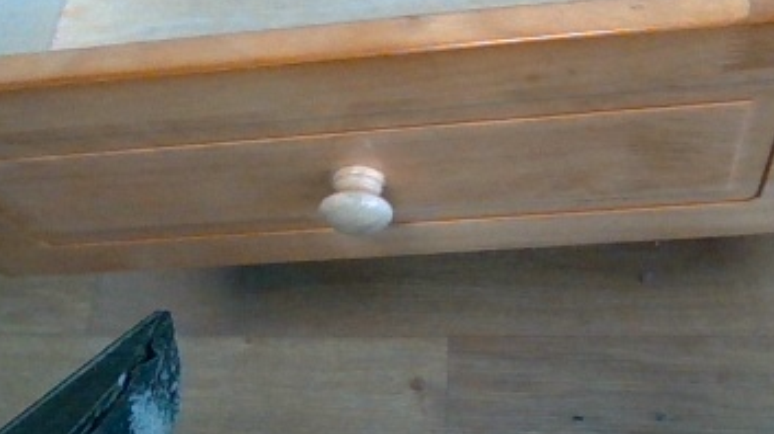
Need the left-right offset of the drawer at (402, 42) wrt the fingertips. Use a full sentence.
=> For the fingers to line up with the drawer at (402, 42), the hand should shift 2.1 cm to the left.
How much more must the gripper move forward for its fingers to be level with the drawer at (402, 42)? Use a full sentence.
=> The approach-axis offset between the TCP and the drawer at (402, 42) is 14.9 cm.
